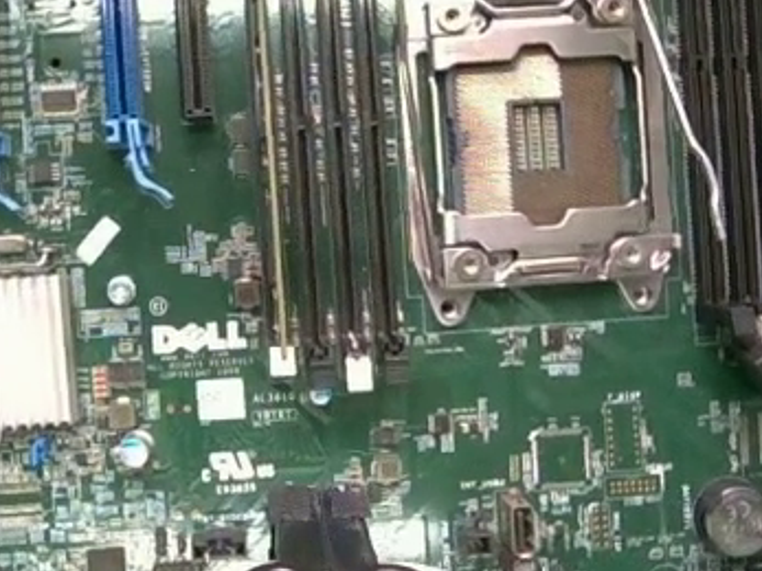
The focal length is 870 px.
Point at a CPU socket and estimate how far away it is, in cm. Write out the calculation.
Position in the image: (532, 104)
Opposite edges: (405, 146), (666, 127)
Size in pixels = sqrt((666 - 405)^2 + (146 - 127)^2) = 262 px
Actual size ≈ 7.7 cm
Depth = focal length * actual size / size in pixels = 870 * 7.7 / 262 = 25.6 cm
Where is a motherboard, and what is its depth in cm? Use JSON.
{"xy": [356, 148], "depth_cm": 24.5}
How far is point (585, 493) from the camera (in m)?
0.25
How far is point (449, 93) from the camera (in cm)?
24.5
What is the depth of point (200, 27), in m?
0.24
